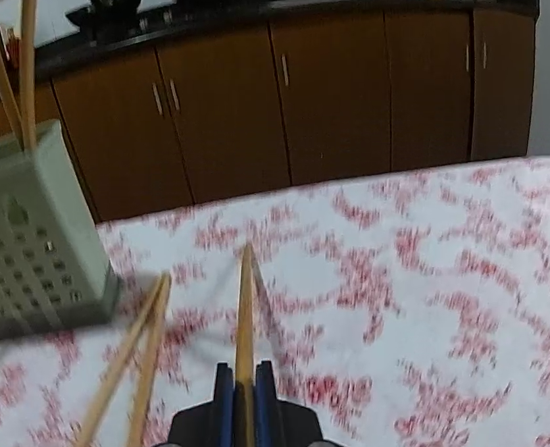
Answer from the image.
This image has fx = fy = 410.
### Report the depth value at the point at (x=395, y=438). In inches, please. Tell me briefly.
About 7.0 inches from the camera.

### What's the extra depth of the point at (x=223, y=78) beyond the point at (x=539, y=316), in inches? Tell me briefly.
41.6 inches.

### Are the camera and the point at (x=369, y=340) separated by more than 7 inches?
yes

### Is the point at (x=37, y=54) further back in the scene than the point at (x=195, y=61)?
yes

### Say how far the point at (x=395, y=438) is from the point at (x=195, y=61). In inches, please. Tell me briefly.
Close to 50.4 inches.

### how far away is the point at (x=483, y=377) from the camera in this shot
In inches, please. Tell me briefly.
About 7.9 inches.

